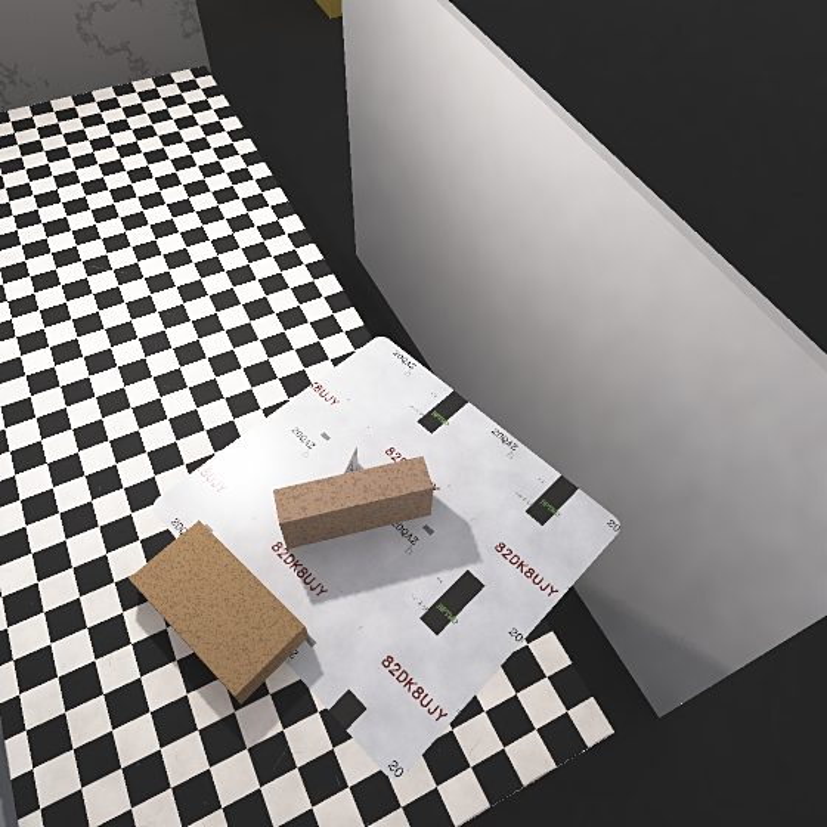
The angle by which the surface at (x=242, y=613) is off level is 0 deg.
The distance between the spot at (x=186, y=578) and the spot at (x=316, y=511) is 17.9 centimeters.
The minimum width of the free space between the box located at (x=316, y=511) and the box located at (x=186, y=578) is 5.9 centimeters.
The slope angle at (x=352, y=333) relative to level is 0 deg.
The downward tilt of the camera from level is 56 deg.
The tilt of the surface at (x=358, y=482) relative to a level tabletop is 0 deg.
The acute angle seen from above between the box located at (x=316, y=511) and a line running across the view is 15 deg.
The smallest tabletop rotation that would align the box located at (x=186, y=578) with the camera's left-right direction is 42 deg.
